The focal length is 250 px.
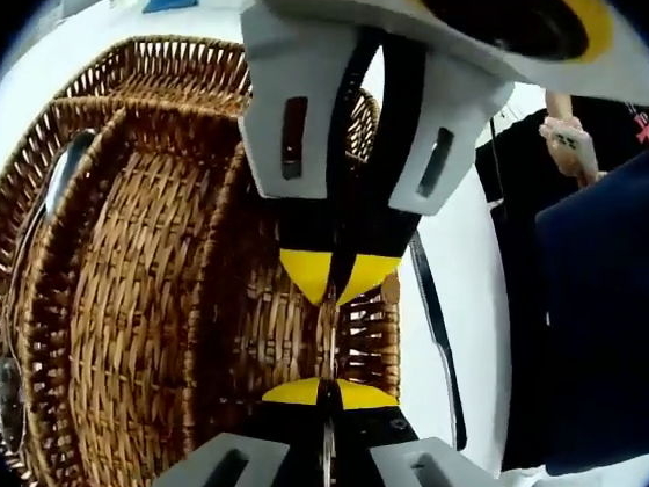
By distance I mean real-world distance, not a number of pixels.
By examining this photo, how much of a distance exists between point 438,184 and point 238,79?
19.2cm

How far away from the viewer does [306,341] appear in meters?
0.129

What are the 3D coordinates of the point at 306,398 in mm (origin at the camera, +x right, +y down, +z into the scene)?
(-7, 57, 77)

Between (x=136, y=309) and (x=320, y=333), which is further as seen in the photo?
(x=320, y=333)

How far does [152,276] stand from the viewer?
0.105m

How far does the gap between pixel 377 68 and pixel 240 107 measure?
0.320 m

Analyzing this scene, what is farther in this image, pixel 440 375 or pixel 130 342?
pixel 440 375

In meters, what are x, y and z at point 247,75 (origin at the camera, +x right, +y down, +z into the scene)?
(-0.067, -0.147, 0.169)

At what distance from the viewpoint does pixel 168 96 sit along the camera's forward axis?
5.78 inches

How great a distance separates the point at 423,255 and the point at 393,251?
0.124 meters

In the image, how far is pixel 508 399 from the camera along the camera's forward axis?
19.8cm

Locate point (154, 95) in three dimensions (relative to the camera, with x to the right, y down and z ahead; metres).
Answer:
(-0.143, -0.128, 0.140)

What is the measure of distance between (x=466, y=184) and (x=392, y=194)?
309 mm

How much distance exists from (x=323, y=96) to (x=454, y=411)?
9.59 inches

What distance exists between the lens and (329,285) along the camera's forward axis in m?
0.117

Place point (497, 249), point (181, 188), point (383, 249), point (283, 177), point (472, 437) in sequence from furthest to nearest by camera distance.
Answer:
1. point (497, 249)
2. point (472, 437)
3. point (181, 188)
4. point (383, 249)
5. point (283, 177)

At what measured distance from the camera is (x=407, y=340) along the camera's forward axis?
6.51 inches

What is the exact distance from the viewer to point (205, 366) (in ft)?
0.327

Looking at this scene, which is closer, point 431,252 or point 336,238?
point 336,238

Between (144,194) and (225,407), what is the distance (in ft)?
0.420

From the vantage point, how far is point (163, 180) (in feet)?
0.406

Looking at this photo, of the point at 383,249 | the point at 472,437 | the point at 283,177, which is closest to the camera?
the point at 283,177

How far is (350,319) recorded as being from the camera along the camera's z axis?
13.4 cm
